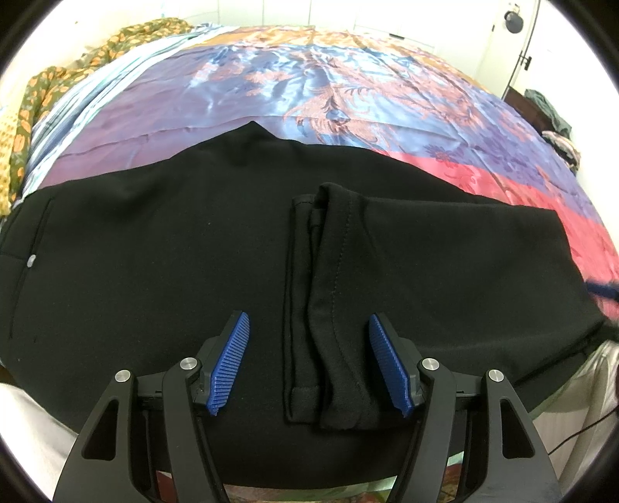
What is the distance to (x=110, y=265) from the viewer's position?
118 mm

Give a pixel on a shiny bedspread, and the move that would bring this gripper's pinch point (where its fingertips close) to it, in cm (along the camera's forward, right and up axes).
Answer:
[310, 89], offset (16.0, 0.4, 27.9)

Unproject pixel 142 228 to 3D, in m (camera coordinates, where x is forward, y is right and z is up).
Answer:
(0.134, -0.113, 0.018)

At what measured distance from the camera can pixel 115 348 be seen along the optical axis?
95 mm

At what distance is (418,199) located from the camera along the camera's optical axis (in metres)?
0.17

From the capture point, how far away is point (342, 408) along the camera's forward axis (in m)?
0.09

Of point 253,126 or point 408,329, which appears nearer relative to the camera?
point 408,329

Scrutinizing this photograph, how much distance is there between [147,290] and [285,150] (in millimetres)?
140

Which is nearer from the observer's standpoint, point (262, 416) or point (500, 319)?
point (262, 416)

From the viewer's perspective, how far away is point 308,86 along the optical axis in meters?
0.29

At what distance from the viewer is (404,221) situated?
14.8cm

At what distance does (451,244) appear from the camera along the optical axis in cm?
14.6

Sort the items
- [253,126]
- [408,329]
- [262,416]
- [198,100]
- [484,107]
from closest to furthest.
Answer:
[262,416] → [408,329] → [253,126] → [198,100] → [484,107]

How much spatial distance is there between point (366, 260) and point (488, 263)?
0.344 ft

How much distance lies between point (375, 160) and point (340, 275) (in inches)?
4.27

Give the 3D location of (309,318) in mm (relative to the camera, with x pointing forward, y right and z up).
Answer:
(114, 1, -31)

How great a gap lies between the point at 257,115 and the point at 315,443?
0.30 m

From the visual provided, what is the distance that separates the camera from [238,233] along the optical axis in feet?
0.46
